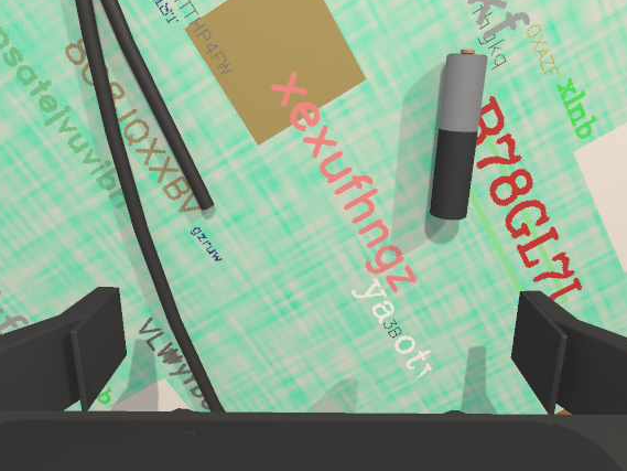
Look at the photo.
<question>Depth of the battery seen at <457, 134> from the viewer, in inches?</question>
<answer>5</answer>
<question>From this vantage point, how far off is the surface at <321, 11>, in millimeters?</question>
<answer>132</answer>
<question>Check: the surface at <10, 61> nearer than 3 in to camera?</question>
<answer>no</answer>
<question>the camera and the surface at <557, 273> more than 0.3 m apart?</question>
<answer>no</answer>
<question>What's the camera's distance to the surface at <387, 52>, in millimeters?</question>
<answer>136</answer>
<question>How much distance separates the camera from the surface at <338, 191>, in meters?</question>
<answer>0.15</answer>
